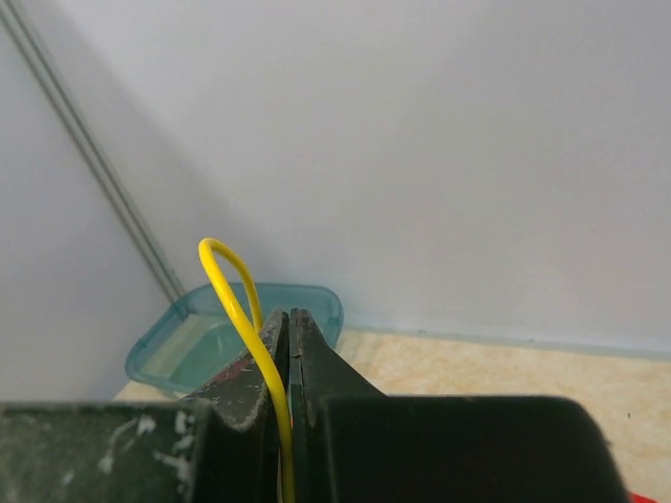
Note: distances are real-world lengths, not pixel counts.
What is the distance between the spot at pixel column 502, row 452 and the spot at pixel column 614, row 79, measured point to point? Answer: ~53.2 centimeters
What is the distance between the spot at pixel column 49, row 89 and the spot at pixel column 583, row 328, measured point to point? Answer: ~92.7 centimeters
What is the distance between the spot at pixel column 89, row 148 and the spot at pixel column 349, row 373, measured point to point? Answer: ~88.5 centimeters
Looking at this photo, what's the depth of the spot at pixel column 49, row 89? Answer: ~75.2 centimeters
